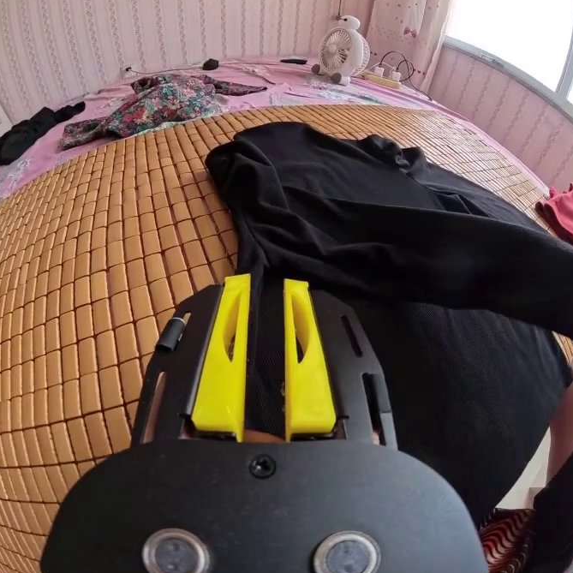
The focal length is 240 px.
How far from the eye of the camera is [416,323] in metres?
0.251

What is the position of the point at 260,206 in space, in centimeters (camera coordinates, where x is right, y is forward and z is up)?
(-3.2, 29.7, 10.2)

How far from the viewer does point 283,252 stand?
0.280m

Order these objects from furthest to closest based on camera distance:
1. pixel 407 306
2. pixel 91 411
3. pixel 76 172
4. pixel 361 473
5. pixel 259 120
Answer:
pixel 259 120 > pixel 76 172 > pixel 407 306 > pixel 91 411 > pixel 361 473

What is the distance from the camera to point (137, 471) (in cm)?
4.1

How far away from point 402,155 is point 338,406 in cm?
56.9

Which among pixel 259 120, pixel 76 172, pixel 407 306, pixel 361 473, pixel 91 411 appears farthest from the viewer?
pixel 259 120

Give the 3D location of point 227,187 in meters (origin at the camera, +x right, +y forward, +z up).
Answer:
(-0.084, 0.322, 0.143)

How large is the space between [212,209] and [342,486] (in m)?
0.347

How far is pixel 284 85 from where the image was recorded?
72.7cm

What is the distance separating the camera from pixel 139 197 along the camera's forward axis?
0.332 meters

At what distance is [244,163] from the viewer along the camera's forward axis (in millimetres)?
301

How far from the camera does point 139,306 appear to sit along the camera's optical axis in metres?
0.238

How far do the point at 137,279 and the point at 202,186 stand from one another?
190 mm

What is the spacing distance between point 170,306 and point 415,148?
1.915ft

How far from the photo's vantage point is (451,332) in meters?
0.248

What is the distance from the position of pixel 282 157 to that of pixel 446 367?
1.365 feet

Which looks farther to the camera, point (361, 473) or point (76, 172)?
point (76, 172)

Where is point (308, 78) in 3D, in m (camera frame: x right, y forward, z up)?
(0.113, 0.830, 0.924)

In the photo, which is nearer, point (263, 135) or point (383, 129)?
point (263, 135)

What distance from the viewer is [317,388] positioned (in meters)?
0.072

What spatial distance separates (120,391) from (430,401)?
30.7 centimetres

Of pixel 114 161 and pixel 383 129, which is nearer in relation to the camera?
pixel 114 161
